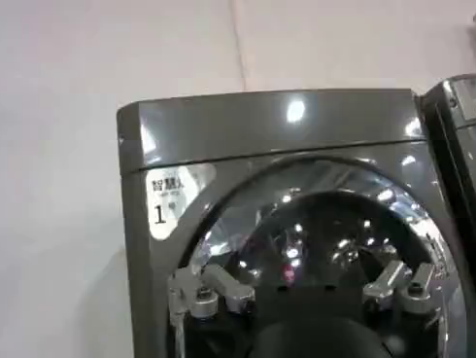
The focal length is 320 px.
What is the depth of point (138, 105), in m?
0.57
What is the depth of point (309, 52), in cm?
156.2
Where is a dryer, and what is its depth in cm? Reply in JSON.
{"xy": [296, 253], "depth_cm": 56.6}
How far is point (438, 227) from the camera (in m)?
0.66
